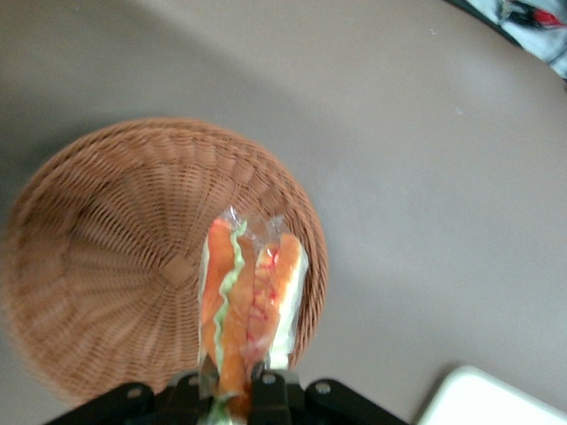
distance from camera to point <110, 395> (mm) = 102
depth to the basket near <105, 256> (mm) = 333
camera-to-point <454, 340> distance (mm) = 434
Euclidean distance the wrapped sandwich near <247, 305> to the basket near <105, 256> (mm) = 244
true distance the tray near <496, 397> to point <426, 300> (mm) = 177
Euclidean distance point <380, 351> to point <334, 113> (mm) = 287
